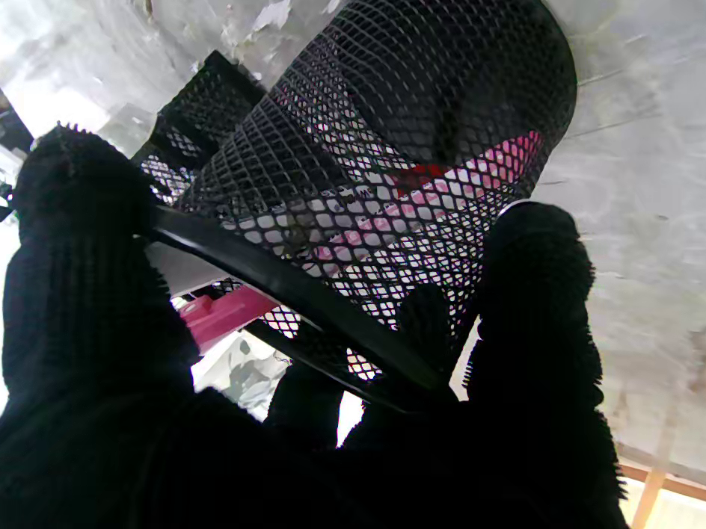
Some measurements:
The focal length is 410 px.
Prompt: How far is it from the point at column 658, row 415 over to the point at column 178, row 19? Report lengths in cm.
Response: 35.9 centimetres.

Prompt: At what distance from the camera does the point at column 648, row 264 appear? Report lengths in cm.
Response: 15.2 centimetres.

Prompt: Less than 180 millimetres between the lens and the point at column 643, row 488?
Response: No.

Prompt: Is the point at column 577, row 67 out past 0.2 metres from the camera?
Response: No.

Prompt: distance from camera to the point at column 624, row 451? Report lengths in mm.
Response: 359 millimetres.

